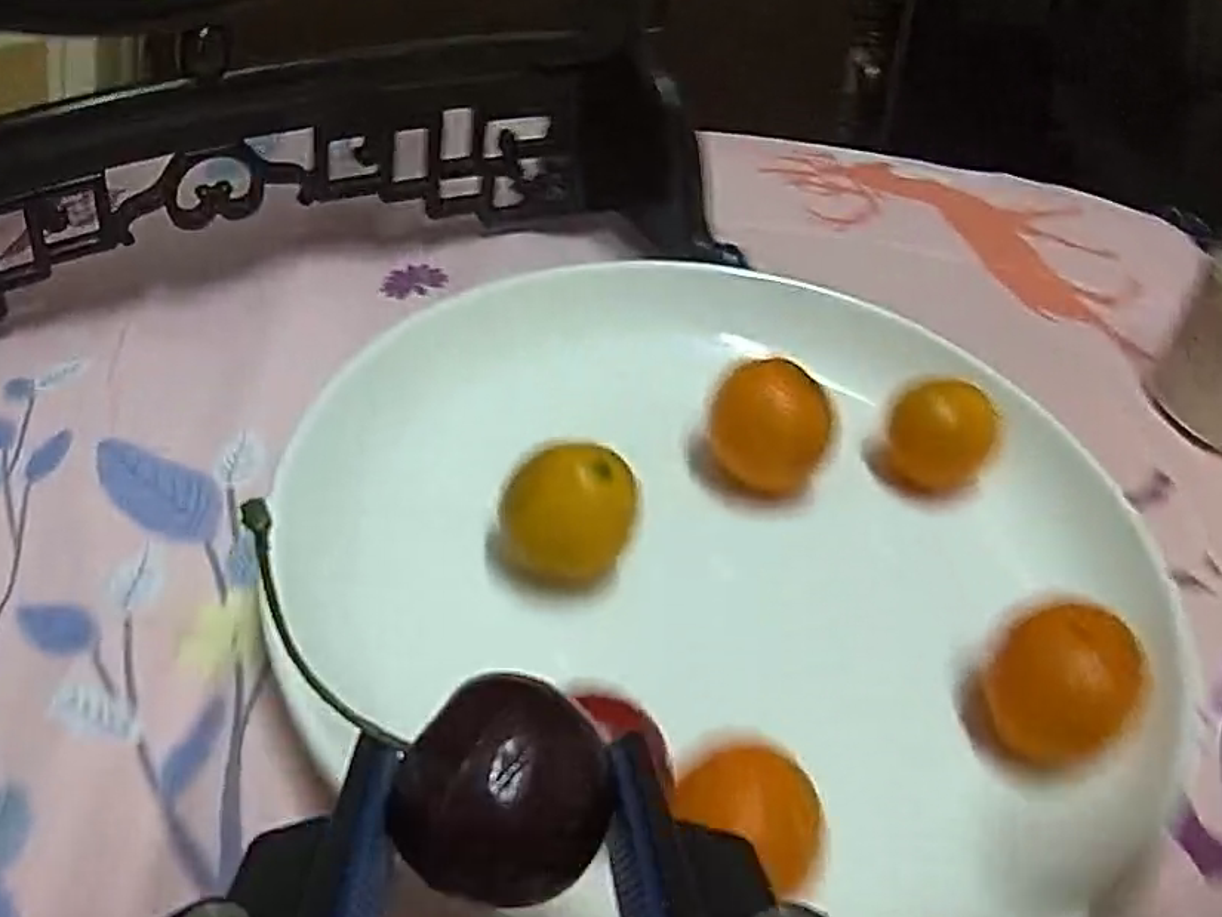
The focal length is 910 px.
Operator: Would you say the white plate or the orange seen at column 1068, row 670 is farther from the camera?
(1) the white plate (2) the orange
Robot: 1
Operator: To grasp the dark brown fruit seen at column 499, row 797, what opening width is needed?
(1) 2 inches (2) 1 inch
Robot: 2
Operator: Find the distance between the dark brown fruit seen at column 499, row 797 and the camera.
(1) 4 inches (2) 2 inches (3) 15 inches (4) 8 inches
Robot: 1
